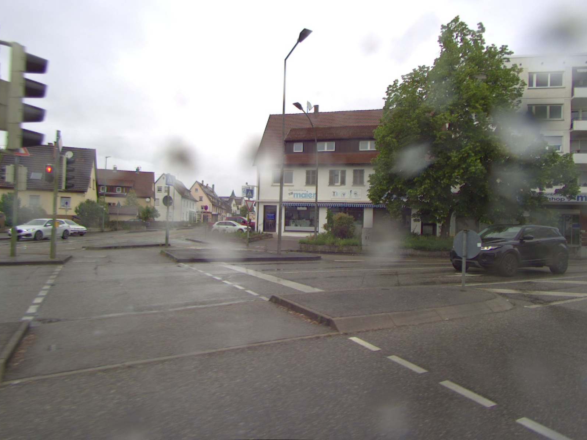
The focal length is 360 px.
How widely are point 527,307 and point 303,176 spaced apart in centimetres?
2782

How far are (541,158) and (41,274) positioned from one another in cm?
2318

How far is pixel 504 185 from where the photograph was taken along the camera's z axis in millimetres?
23198

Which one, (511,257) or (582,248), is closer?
(511,257)

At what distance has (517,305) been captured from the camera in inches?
272

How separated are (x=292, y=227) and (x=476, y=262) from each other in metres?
23.1

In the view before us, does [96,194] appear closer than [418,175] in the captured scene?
No

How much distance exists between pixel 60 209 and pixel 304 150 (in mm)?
29150

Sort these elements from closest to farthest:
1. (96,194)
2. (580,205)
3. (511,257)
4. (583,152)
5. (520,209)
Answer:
(511,257) < (520,209) < (580,205) < (583,152) < (96,194)

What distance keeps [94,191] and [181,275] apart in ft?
152

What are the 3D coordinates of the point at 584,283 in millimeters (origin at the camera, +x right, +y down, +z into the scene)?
(7658, 1604, 9961)

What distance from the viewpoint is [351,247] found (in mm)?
21800

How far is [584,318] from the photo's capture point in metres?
6.14

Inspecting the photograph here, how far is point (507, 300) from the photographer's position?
709 cm

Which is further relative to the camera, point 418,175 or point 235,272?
point 418,175

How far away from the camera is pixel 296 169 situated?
34.1 metres

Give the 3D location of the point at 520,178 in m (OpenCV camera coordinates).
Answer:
(15.09, -2.65, 25.01)

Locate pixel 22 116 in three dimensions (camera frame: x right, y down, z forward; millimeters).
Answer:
(-2952, -1079, 3773)

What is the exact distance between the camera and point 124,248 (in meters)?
16.6

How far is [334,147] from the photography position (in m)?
34.1

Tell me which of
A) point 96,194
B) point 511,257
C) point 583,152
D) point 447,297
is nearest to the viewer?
point 447,297

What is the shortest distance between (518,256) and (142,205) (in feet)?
188

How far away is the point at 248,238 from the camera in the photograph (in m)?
27.0
